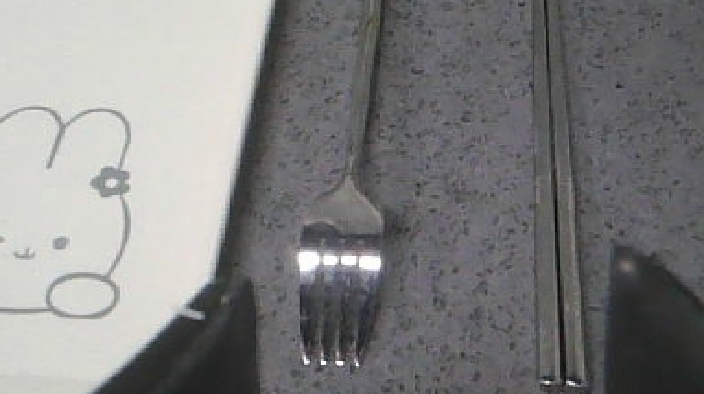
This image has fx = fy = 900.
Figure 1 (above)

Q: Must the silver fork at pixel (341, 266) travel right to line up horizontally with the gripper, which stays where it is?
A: yes
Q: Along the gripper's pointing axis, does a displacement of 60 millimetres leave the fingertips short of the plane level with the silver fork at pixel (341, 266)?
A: yes
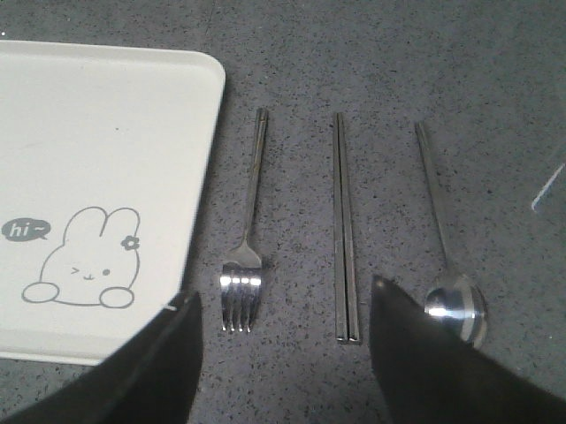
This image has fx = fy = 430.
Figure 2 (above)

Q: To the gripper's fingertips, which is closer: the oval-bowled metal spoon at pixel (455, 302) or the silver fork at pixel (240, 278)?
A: silver fork
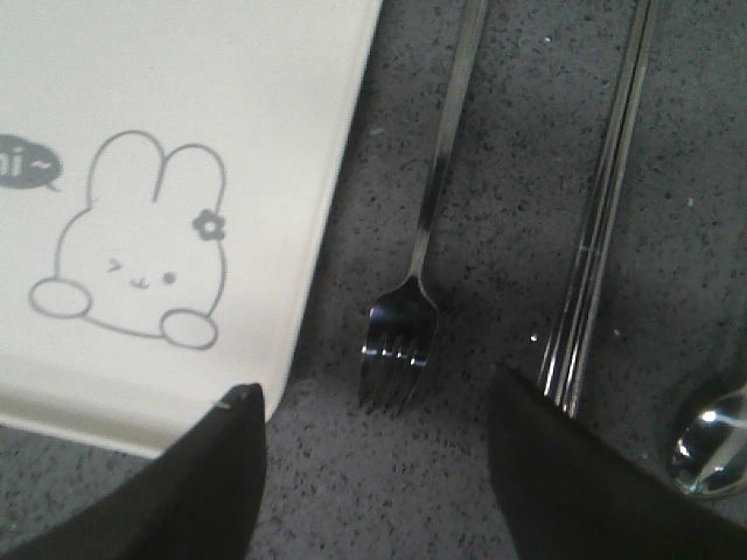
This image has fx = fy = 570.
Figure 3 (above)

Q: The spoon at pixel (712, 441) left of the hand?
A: no
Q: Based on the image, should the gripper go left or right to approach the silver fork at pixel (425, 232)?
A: right
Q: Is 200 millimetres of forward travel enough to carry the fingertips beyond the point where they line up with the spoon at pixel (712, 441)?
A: yes
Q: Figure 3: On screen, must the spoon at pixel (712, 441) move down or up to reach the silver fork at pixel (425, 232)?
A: up
